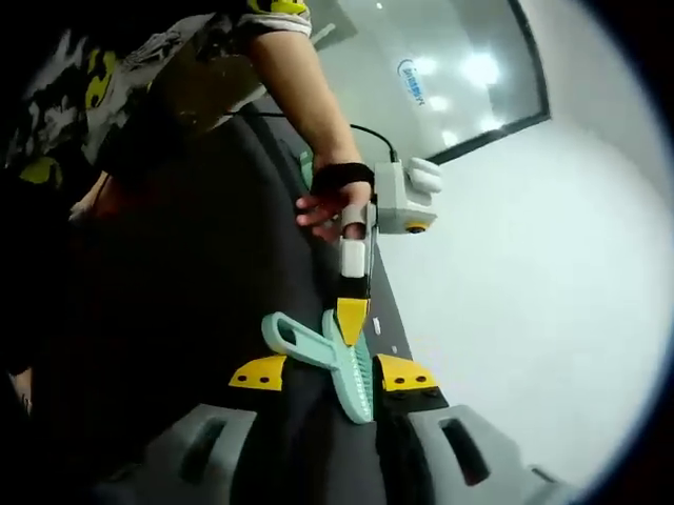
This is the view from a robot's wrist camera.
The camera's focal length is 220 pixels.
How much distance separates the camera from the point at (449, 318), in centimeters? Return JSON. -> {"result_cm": 60.3}
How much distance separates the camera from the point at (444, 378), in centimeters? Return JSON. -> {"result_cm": 50.0}
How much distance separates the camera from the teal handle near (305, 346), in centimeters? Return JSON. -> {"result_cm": 13.0}
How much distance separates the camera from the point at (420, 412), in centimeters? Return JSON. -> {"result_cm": 5.5}
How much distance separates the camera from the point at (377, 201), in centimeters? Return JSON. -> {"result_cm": 21.5}
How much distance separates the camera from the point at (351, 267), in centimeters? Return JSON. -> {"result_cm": 18.8}
